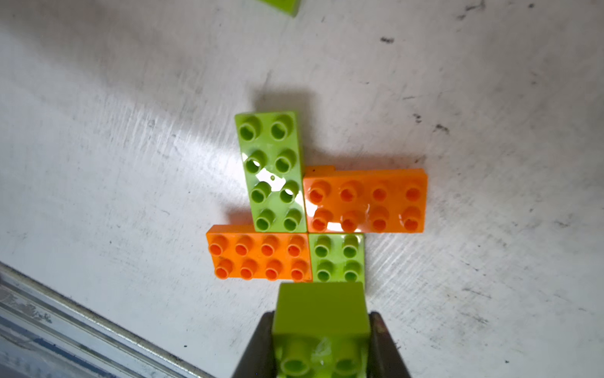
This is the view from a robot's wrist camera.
From the lens, pixel (411, 144) is about 142 millimeters away.
Relative to the camera, pixel (232, 176) sits at a depth of 166 millimeters.
Pixel (526, 158) is at a depth of 135 millimeters.
